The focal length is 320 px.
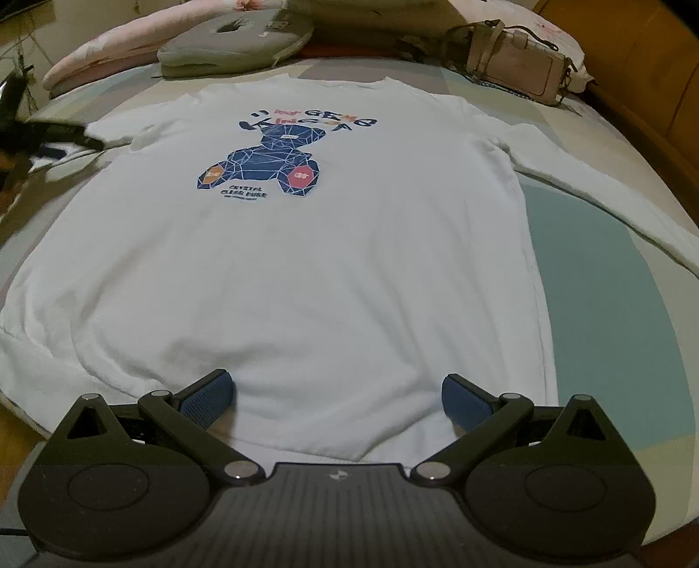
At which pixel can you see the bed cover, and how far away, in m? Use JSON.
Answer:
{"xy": [612, 306], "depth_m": 0.172}

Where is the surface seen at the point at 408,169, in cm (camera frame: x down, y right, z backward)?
(-10.7, 5.8, -25.0)

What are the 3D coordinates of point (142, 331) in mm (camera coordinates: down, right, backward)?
(17, -108, -156)

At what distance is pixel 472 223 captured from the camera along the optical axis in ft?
0.691

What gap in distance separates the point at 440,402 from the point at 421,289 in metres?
0.065

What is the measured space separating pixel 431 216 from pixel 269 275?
0.117m

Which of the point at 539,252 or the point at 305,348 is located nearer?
the point at 305,348

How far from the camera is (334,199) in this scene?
22.3cm

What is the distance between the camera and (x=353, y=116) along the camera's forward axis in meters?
0.315

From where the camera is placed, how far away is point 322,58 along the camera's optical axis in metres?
0.532

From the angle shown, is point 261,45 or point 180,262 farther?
point 261,45

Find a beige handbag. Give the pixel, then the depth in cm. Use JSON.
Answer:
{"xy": [516, 65], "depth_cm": 45.2}

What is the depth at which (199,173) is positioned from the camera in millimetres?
249

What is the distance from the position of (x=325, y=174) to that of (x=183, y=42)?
0.566 metres

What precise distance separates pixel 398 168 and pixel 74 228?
0.286 meters

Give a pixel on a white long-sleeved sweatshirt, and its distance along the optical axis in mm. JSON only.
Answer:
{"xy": [331, 244], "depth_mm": 196}

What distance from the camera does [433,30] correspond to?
0.540m

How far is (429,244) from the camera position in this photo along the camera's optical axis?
198 millimetres

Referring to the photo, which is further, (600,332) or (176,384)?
(600,332)

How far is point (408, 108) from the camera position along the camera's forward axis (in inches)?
13.40
